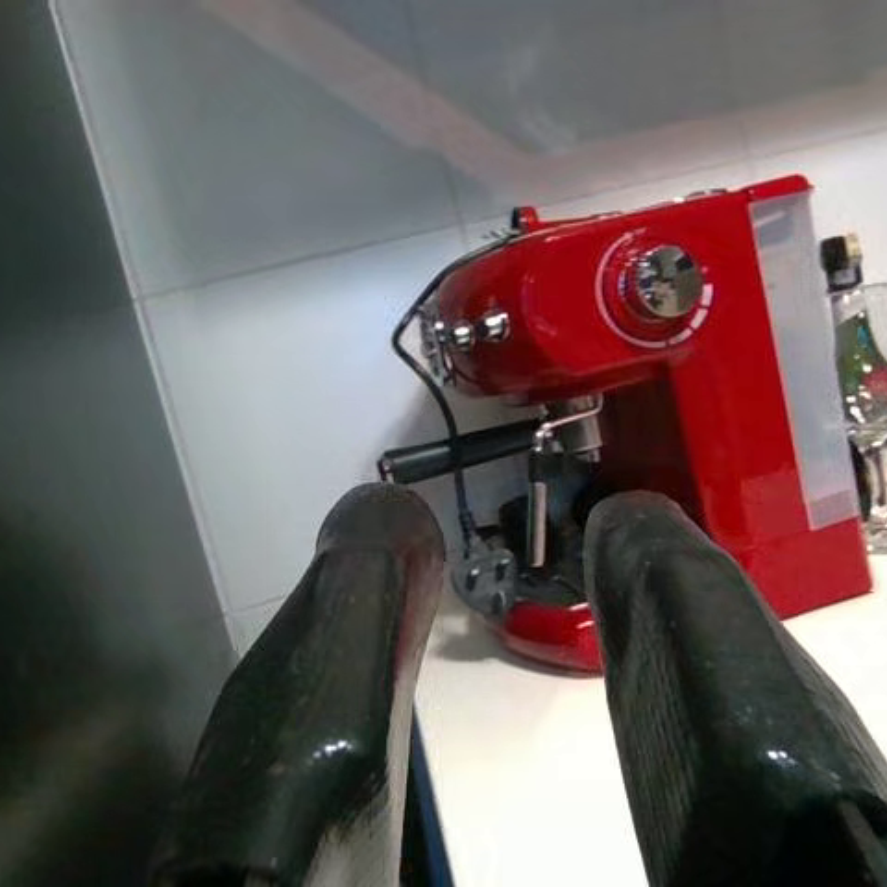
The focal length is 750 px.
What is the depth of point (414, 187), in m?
0.685
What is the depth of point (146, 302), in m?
0.657
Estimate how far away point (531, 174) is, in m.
0.701
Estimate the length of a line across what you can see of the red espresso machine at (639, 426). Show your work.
Real size ≈ 31.8 cm
Endpoints: (379, 466), (837, 396)
Size in pixels = √((837 − 379)² + (466 − 396)²) = 463 px
